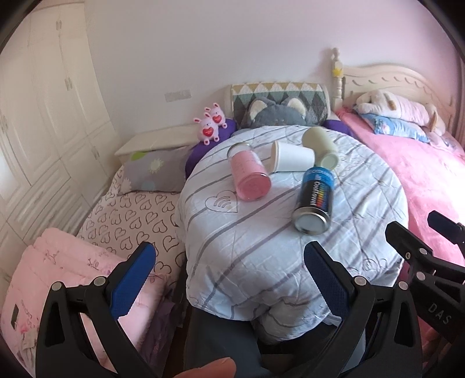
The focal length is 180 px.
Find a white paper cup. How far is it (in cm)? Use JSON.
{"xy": [292, 157], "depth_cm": 36.0}
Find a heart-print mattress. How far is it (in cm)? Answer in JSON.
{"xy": [127, 215], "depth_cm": 100.9}
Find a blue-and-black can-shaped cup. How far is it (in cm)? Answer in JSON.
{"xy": [314, 200], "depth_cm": 24.0}
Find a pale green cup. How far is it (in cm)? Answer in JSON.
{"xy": [321, 143], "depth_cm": 36.4}
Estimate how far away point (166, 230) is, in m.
0.879
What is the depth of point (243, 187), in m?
0.322
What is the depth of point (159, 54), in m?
1.099
